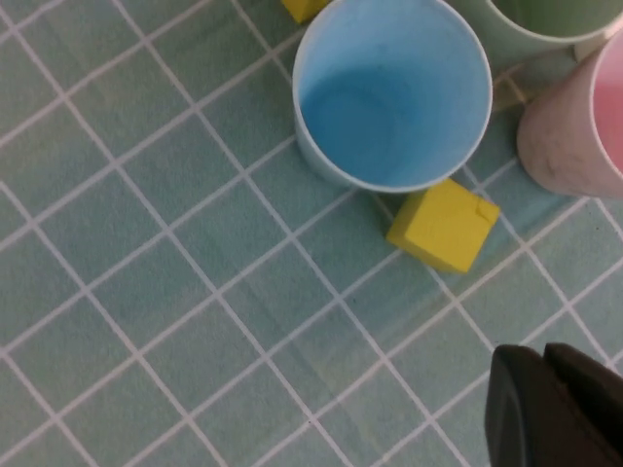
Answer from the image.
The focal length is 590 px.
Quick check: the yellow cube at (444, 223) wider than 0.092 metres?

No

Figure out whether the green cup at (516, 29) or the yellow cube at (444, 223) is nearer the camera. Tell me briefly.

the green cup

